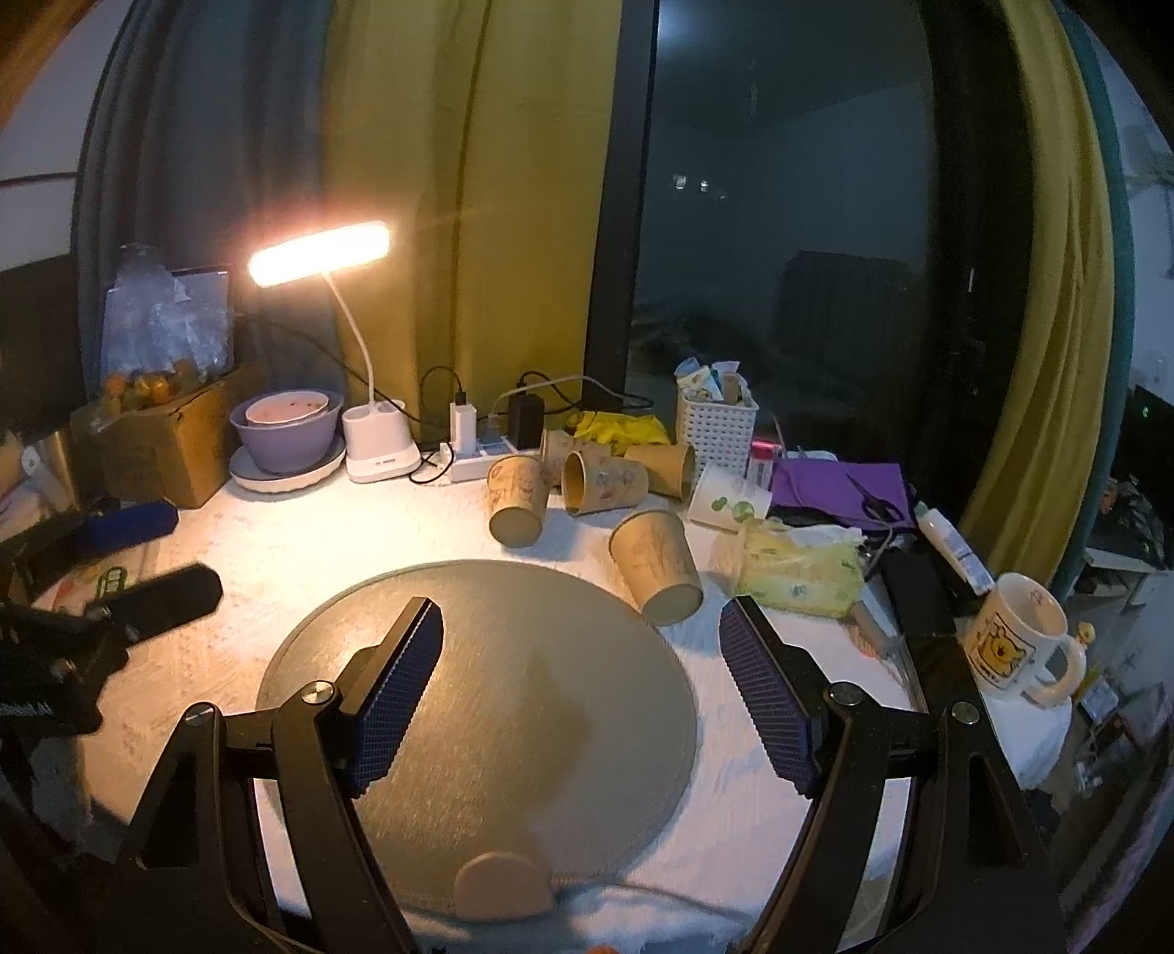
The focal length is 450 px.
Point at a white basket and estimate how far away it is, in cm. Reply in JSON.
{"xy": [719, 432], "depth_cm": 55.7}
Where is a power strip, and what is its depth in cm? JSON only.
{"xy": [467, 468], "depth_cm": 56.0}
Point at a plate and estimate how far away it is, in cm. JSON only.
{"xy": [242, 468], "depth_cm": 47.5}
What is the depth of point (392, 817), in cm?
18.7
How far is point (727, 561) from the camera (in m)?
0.441
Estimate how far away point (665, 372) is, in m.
0.727
